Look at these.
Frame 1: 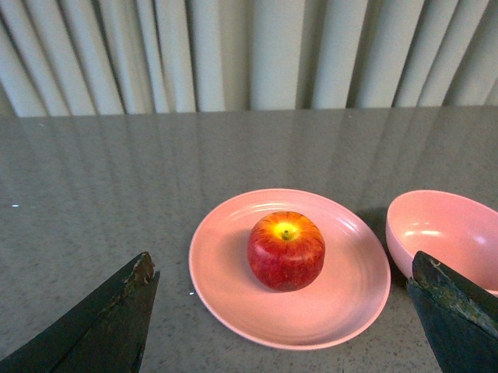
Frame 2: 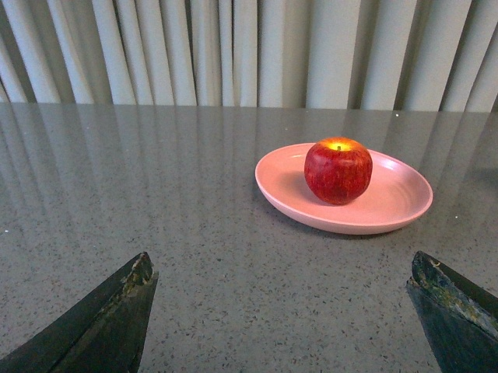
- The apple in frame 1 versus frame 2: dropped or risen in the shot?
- Dropped.
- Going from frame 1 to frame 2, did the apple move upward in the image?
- Yes.
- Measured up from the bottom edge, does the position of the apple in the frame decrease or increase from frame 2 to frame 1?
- Decrease.
